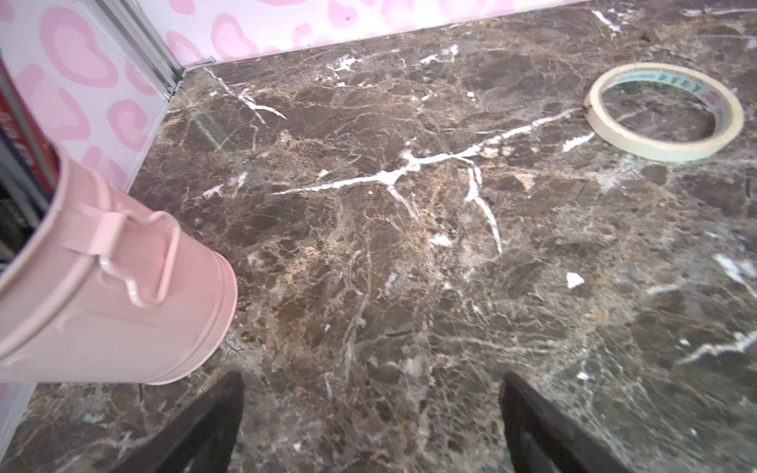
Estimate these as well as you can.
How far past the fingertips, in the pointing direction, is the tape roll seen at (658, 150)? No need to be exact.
13 cm
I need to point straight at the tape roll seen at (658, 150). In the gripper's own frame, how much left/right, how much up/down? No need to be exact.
20 cm right, 5 cm up
